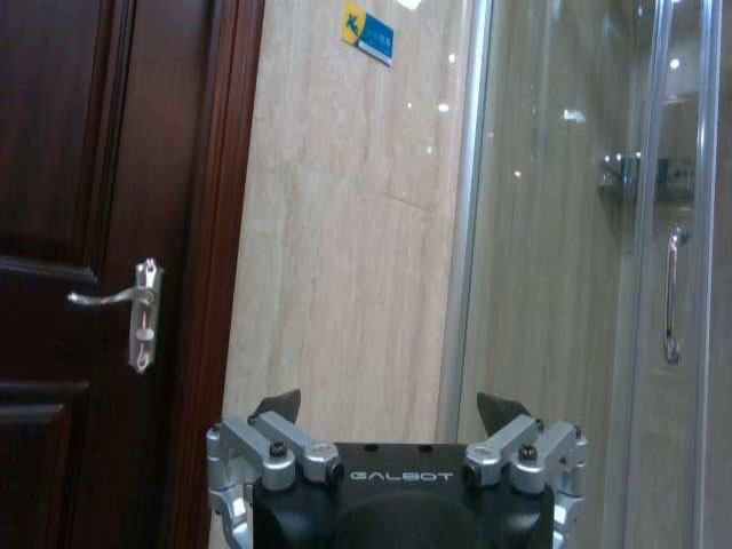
Q: From the viewpoint of this shot, is the lever handle at (118, 297) under 2000 millimetres away? Yes or no?
A: Yes.
Q: How much is the distance from the lever handle at (118, 297) to the surface at (284, 254)? No need to be exact. Don't use digits.
A: Two hundred seventy-seven millimetres.
Q: Going by depth from the camera, is the surface at (206, 341) the nearer one relative to the surface at (439, 212)? Yes or no?
A: Yes.
